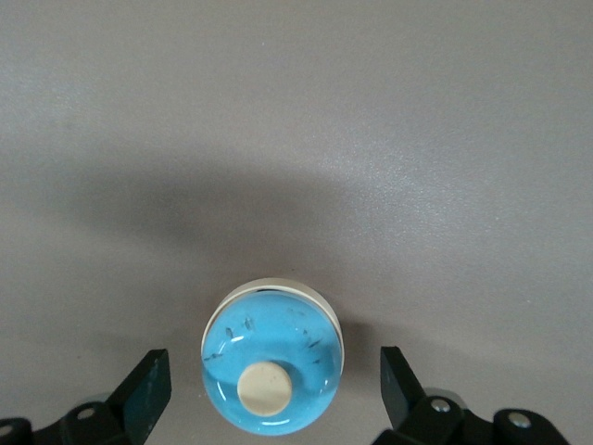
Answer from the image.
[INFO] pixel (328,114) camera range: 6in
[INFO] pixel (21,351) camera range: 7in
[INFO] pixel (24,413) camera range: 7in
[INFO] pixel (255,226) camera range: 6in
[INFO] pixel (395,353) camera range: 5in
